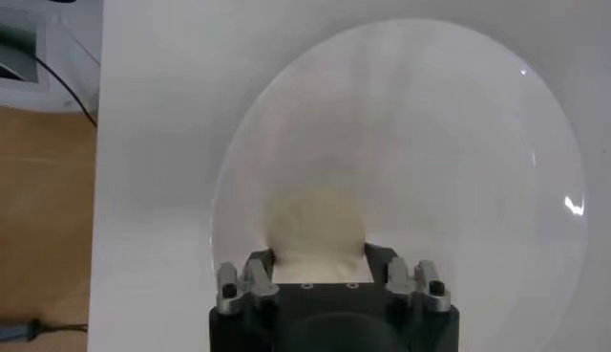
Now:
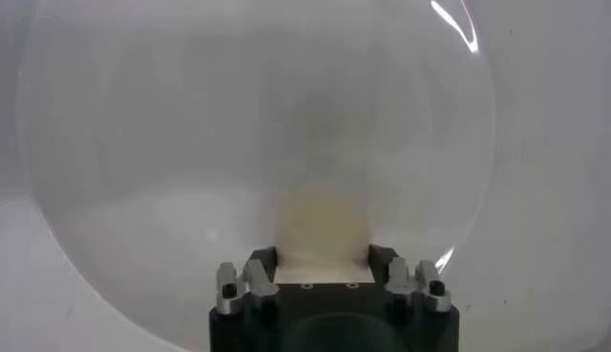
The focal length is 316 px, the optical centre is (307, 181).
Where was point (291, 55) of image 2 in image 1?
[414, 164]
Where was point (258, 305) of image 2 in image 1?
on the gripper
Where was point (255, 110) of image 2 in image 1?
[379, 206]
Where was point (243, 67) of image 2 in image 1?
[376, 171]
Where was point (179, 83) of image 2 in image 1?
[326, 180]
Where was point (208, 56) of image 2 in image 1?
[351, 160]
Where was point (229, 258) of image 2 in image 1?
hidden
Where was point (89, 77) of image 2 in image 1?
[264, 173]
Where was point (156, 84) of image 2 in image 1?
[309, 180]
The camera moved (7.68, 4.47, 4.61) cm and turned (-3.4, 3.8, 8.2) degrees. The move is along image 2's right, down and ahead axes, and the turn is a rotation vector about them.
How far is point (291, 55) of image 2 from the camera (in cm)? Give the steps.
Same point in image 1: (414, 164)
Lens distortion: small
With the camera's turn undone = (414, 164) rotated by (3.4, -3.8, -8.2) degrees = (387, 132)
Disparity in x = 387 - 291 = 96 px
Pixels from centre = 387 - 307 = 80 px
Depth = (focal length * move right - pixels from centre * move ahead) / disparity = (316 * 7.68 - 80 * 4.61) / 96 = (2426.88 - 368.8) / 96 = 2058.08 / 96 = 21.4 cm
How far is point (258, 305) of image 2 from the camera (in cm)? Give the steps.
Same point in image 1: it moves with the camera, so can't triangulate
Depth ≈ 15.1 cm
